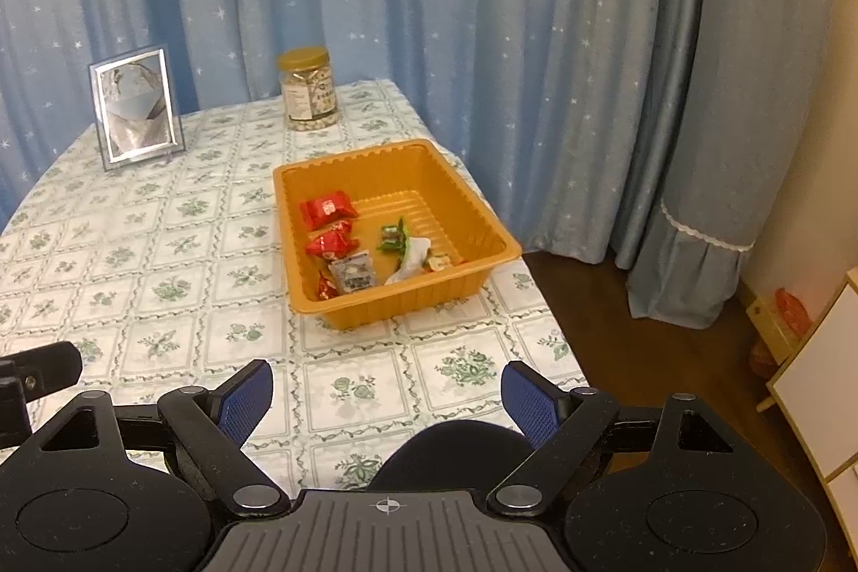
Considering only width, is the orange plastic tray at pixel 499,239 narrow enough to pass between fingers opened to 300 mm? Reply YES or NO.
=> YES
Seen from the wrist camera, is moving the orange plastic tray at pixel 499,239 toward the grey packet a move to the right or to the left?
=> left
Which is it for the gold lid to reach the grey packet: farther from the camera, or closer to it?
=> closer
